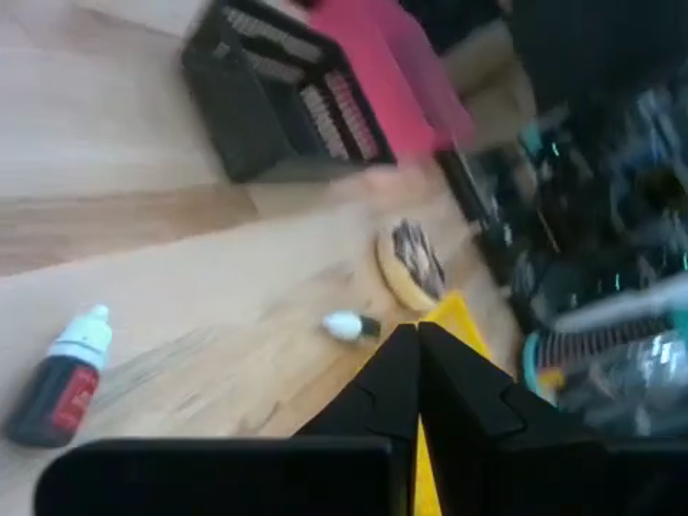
**Which of the spot at pixel column 281, row 155 and the spot at pixel column 0, row 344 is the camera farther from? Answer in a sentence.**
Between the spot at pixel column 281, row 155 and the spot at pixel column 0, row 344, the greater distance from the camera belongs to the spot at pixel column 281, row 155.

**What's the camera depth reading for the spot at pixel column 177, row 367? Answer in a sentence.**
Seen from the camera, the spot at pixel column 177, row 367 lies at a depth of 20.6 cm.

**Say how much deeper the spot at pixel column 116, row 420 sits than the spot at pixel column 400, row 427. Answer in a sentence.**
The camera's distance to the spot at pixel column 116, row 420 is greater than its distance to the spot at pixel column 400, row 427 by 11.8 cm.

**Guess how far the spot at pixel column 45, row 177 is from the lens. Answer in a sentence.**
The spot at pixel column 45, row 177 is at a depth of 19.4 cm.

**Give the depth of the spot at pixel column 551, row 268 relative to the camera. Answer in a sentence.**
The depth at the spot at pixel column 551, row 268 is 68.8 cm.

